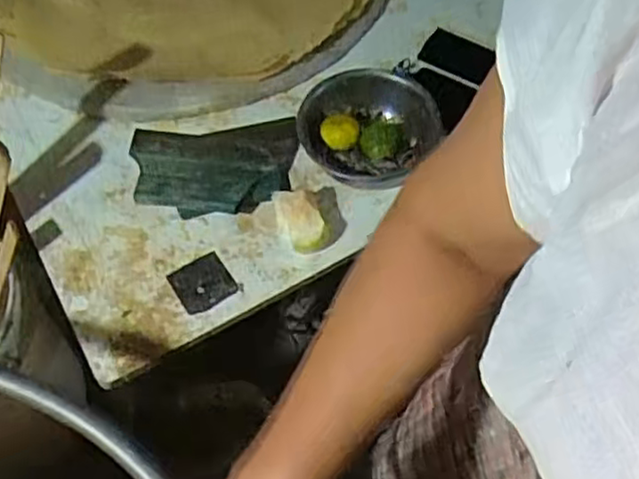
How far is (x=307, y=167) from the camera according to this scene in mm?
848

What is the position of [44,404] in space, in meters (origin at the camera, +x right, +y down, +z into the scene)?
(-0.213, 0.128, 0.555)

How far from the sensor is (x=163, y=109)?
0.89 meters

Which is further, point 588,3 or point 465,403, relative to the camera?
point 465,403

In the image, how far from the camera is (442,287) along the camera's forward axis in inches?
15.69

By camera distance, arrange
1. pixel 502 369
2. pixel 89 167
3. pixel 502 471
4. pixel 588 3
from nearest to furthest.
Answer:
1. pixel 588 3
2. pixel 502 369
3. pixel 502 471
4. pixel 89 167

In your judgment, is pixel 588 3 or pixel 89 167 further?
pixel 89 167

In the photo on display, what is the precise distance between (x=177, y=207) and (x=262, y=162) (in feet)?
0.38

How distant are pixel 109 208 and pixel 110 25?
0.943 feet

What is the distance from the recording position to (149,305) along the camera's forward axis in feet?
2.51

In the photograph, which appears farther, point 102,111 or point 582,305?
point 102,111

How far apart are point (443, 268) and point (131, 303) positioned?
0.47 m

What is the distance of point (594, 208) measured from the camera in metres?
0.24

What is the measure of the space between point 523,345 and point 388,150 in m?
0.52

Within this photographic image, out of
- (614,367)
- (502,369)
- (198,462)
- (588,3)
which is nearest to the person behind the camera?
(588,3)

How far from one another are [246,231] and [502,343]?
49.3 cm

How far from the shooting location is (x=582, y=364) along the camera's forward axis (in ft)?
0.89

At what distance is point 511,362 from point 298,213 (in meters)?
0.45

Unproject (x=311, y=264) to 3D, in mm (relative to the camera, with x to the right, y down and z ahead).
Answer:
(-8, 28, 777)

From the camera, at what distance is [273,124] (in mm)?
892

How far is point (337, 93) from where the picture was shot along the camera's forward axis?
2.736 ft

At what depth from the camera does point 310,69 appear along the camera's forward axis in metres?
0.91

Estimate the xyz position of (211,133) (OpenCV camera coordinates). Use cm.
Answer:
(-14.0, -13.8, 90.1)
